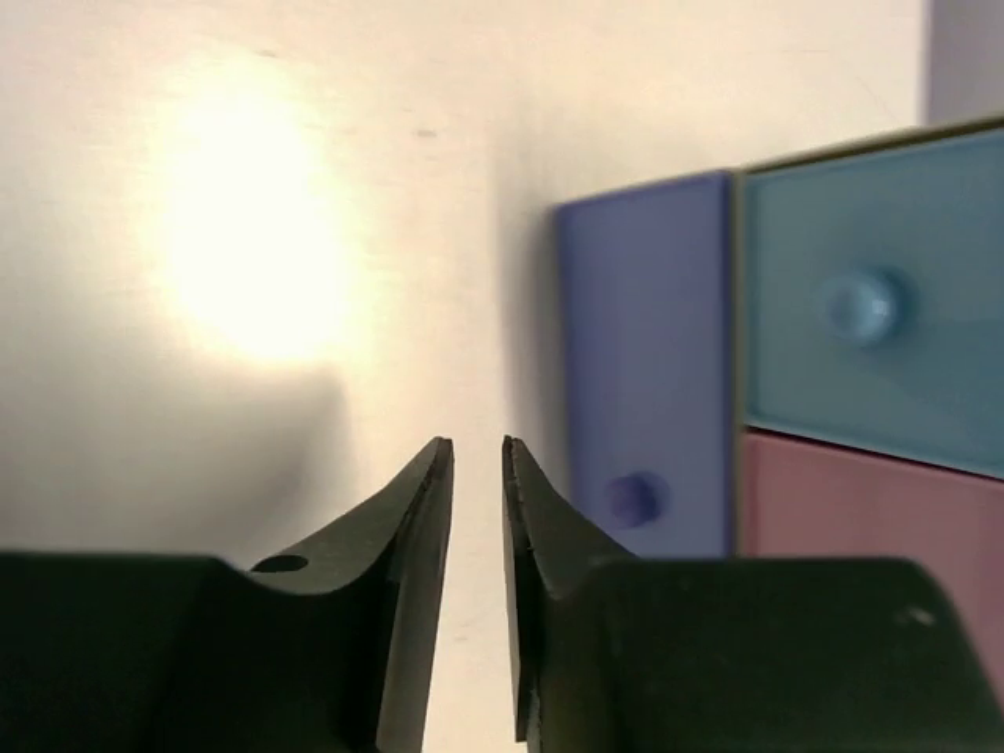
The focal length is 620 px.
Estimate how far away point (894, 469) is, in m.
0.138
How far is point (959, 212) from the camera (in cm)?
12.4
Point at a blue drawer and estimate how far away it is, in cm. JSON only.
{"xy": [873, 251], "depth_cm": 13.8}
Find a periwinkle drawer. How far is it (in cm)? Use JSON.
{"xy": [643, 251], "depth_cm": 20.3}
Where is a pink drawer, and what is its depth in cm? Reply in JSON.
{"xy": [818, 501], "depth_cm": 15.5}
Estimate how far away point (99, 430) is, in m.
0.165
